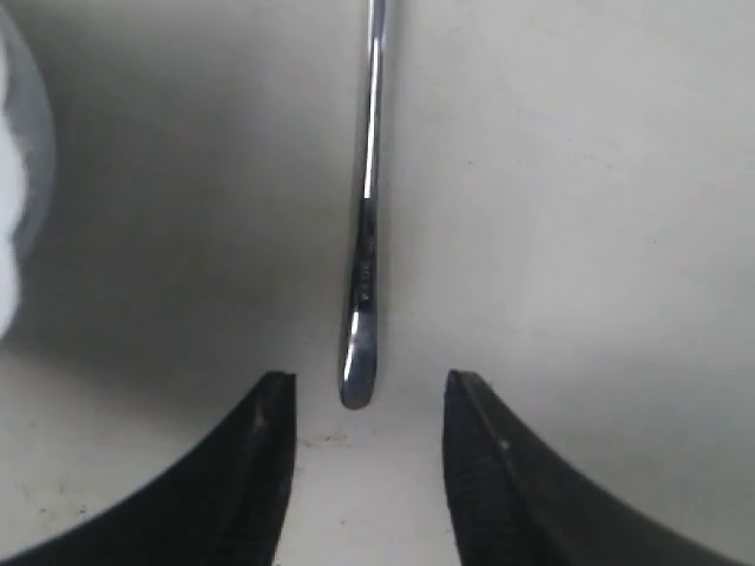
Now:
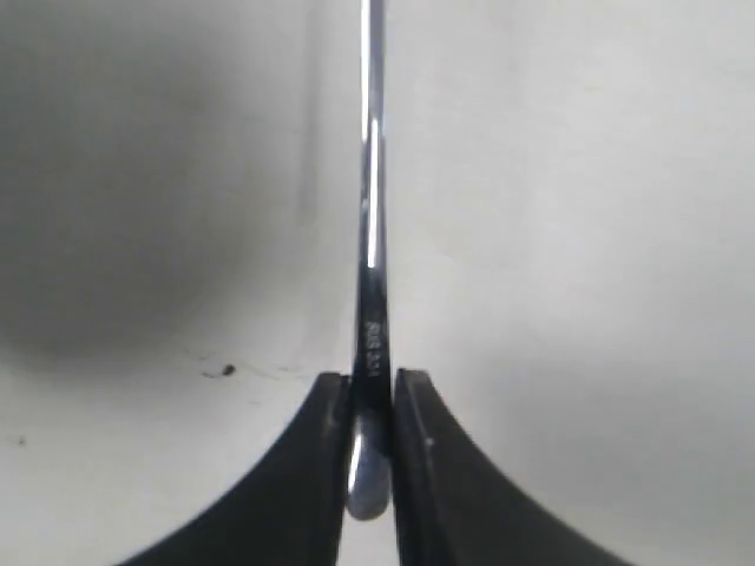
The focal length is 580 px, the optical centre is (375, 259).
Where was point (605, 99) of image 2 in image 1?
[637, 176]
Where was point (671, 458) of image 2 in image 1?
[713, 517]
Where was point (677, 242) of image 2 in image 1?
[714, 308]
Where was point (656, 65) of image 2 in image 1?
[688, 142]
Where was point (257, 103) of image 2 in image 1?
[303, 195]
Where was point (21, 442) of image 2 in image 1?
[87, 508]
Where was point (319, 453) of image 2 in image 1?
on the gripper
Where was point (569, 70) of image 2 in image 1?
[600, 150]
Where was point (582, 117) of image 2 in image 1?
[614, 193]
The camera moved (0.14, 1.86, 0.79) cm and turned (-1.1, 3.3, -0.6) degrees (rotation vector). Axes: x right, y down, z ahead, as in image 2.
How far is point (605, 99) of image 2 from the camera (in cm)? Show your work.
Match in image 1: (637, 176)
Lens distortion: small
Corrected for the turn = (637, 176) rotated by (1.1, -3.3, 0.6) degrees = (599, 169)
Disparity in y = 169 - 99 = 70 px
Pixels from centre = 169 - 259 = -90 px
Depth = (focal length * move down - pixels from centre * move ahead) / disparity = (580 * 1.86 - (-90) * 0.79) / 70 = (1078.8 - (-71.1)) / 70 = 1149.9 / 70 = 16.4 cm
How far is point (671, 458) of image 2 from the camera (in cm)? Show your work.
Match in image 1: (713, 517)
Lens distortion: small
Corrected for the turn = (713, 517) rotated by (1.1, -3.3, 0.6) degrees = (665, 499)
Disparity in y = 499 - 458 = 41 px
Pixels from centre = 499 - 259 = 240 px
Depth = (focal length * move down - pixels from centre * move ahead) / disparity = (580 * 1.86 - 240 * 0.79) / 41 = (1078.8 - 189.6) / 41 = 889.2 / 41 = 21.7 cm
